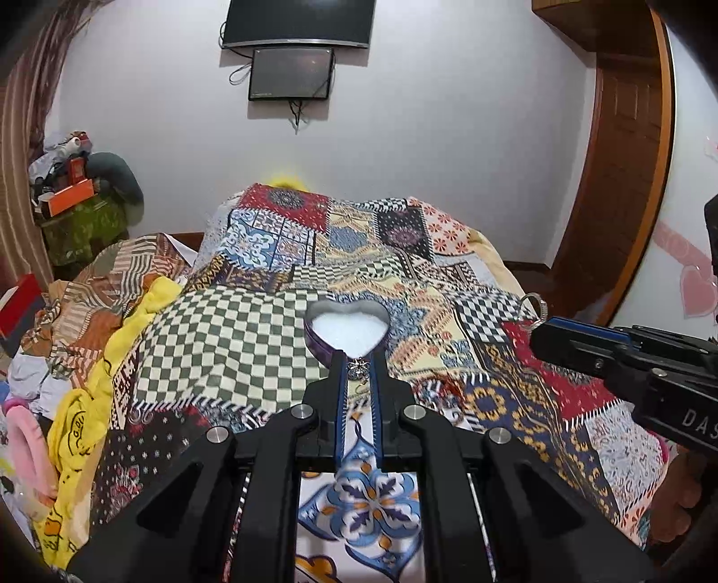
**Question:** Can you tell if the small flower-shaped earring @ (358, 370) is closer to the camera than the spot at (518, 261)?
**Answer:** Yes

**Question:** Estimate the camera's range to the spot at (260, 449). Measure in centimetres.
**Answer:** 6 cm

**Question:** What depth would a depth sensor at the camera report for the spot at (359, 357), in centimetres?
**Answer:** 27 cm

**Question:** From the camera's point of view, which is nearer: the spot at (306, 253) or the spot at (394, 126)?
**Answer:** The spot at (306, 253)

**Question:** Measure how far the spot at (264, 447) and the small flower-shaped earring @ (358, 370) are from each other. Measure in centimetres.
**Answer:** 22 cm

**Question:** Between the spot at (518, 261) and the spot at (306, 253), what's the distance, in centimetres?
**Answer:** 198 cm

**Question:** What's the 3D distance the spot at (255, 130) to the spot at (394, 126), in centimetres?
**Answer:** 74 cm

